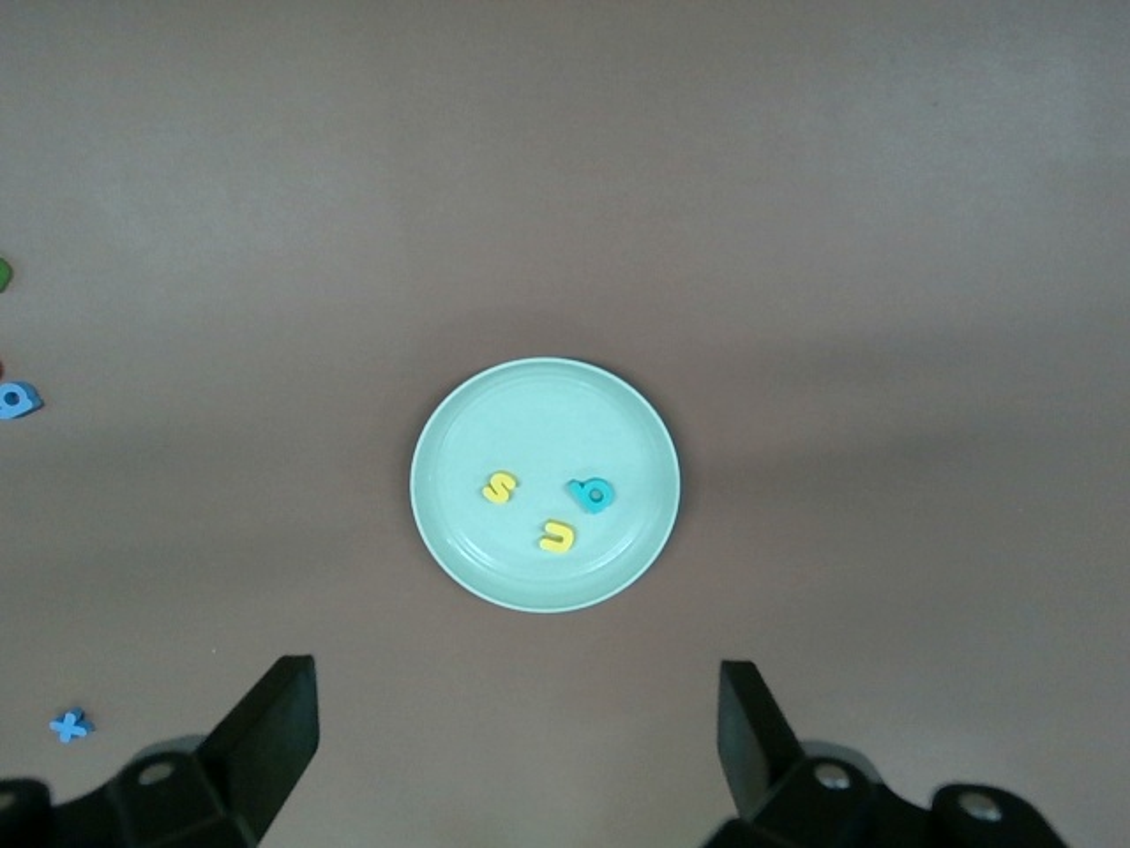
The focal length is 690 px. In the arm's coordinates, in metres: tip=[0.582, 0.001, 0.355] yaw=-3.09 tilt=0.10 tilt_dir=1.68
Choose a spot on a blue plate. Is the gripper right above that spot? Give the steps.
Blue plate: pixel (542, 463)
Spot straight below the gripper: (547, 404)
Gap right in the picture: about -0.004 m
Gap up in the picture: about -0.047 m
Picture right, in the arm's axes = (cos(yaw), sin(yaw)) = (cos(-3.09), sin(-3.09)) = (-0.999, -0.052)
Picture up, in the arm's axes = (-sin(yaw), cos(yaw)) = (0.052, -0.999)
Move = gap right * picture right + gap up * picture up = -0.004 * (-0.999, -0.052) + (-0.047) * (0.052, -0.999) = (0.002, 0.047) m
Goal = tip + move = (0.582, 0.001) + (0.002, 0.047) = (0.584, 0.048) m
Length of the move = sqrt(0.002^2 + 0.047^2) = 0.047 m
Lined up (within 0.02 m)? 0.047 >= 0.02, so no
